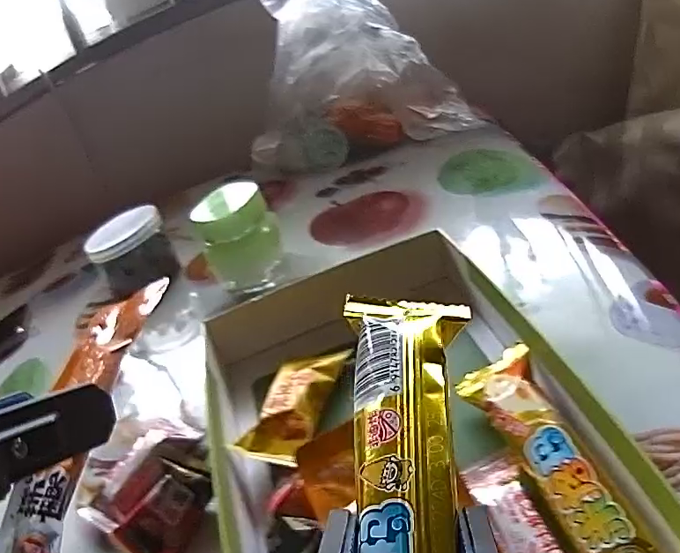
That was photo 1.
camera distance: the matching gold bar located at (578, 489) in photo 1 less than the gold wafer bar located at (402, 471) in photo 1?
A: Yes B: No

B

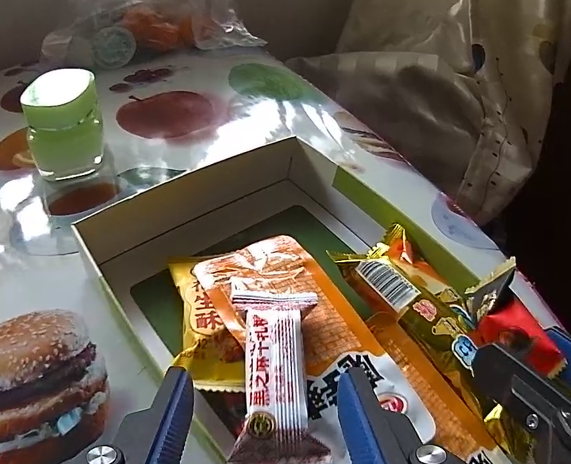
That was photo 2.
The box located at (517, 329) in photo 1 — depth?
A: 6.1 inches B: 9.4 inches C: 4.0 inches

B

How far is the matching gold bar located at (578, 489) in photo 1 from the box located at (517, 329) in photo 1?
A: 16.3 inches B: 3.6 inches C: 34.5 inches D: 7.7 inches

B

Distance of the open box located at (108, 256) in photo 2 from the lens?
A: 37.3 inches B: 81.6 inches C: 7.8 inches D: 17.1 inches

C

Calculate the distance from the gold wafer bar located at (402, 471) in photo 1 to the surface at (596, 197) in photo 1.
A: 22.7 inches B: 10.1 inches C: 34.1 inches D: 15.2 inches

A

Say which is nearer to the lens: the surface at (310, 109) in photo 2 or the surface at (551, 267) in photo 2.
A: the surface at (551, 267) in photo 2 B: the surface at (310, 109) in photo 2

B

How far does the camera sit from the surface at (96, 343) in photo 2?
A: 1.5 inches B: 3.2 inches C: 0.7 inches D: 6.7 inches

D

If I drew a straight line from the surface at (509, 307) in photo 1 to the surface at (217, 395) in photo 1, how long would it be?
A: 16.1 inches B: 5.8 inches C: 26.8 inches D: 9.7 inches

B

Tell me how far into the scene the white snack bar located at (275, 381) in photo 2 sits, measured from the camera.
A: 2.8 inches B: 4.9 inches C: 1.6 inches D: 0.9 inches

B

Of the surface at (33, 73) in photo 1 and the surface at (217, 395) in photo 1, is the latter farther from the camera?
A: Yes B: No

B

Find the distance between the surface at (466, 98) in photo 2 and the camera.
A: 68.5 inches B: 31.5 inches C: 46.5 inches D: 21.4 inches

D

